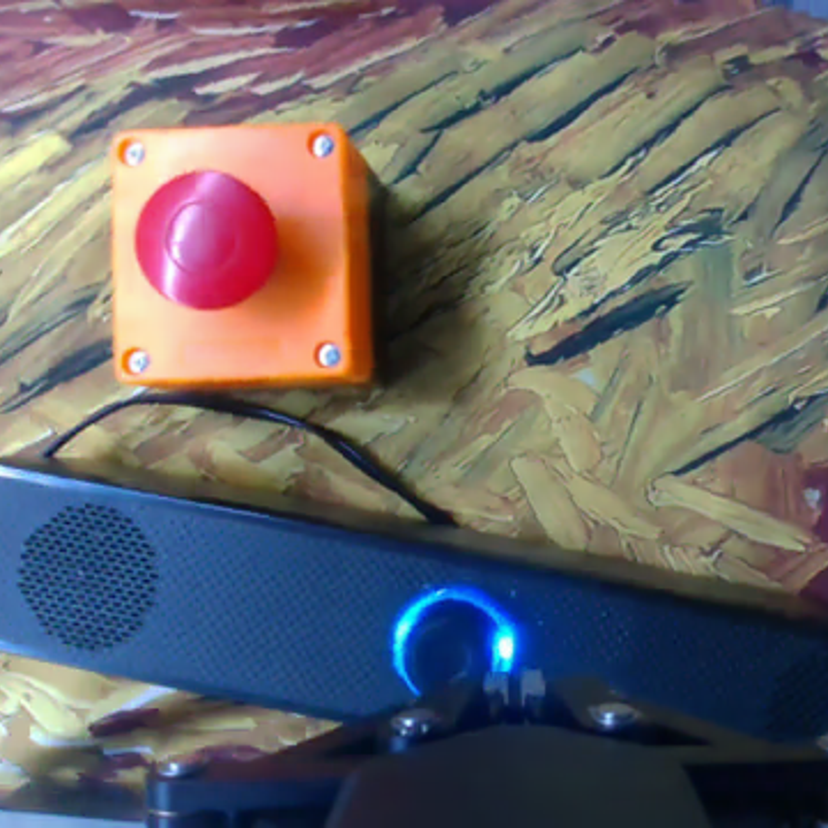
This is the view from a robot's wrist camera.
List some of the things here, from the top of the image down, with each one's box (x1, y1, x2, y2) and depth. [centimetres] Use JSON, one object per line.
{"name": "orange emergency stop button", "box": [113, 124, 375, 389], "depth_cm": 29.3}
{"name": "black cable", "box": [41, 391, 455, 527], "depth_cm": 37.0}

